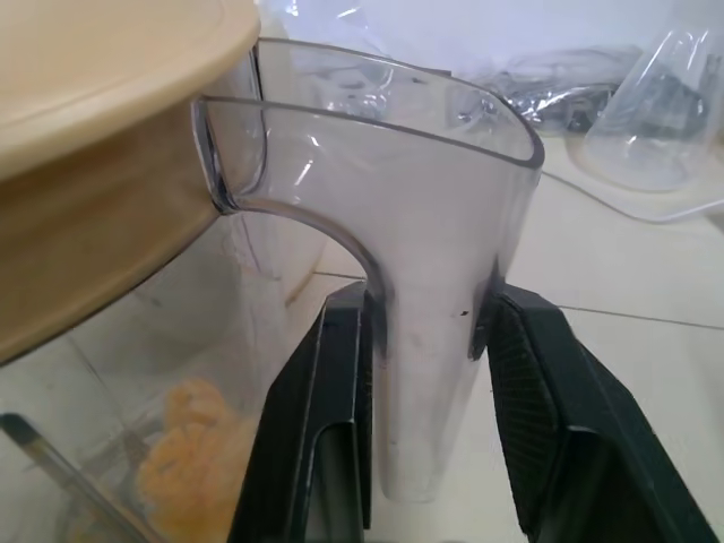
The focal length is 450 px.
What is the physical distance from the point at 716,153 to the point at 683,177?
64mm

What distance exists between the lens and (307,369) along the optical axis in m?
0.067

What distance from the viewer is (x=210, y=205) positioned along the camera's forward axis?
8.4cm

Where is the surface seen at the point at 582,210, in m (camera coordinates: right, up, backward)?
(0.181, 0.049, -0.357)

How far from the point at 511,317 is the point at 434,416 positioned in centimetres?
3.8

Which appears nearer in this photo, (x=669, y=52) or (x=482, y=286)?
(x=482, y=286)

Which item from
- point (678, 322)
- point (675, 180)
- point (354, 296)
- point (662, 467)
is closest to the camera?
point (662, 467)

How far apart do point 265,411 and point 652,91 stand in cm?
47.8

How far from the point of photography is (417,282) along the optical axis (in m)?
0.081

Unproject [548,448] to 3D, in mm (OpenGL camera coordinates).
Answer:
(26, -25, -61)

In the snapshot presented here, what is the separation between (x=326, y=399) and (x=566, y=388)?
34 millimetres

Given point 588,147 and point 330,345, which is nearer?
point 330,345

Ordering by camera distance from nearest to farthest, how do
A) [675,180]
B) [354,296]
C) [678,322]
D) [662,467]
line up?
1. [662,467]
2. [354,296]
3. [678,322]
4. [675,180]

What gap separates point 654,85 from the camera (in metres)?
0.399

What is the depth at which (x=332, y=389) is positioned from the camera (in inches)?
2.51

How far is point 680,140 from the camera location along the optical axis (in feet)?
1.426

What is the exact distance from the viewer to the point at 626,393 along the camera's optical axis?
0.063 meters

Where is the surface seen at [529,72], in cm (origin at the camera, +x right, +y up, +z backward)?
(18.8, 21.6, -48.1)

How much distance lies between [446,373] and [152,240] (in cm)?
6.2

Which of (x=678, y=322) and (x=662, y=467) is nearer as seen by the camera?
(x=662, y=467)

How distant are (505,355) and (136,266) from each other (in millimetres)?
64

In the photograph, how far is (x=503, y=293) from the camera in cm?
8.1

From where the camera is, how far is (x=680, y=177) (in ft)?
1.297
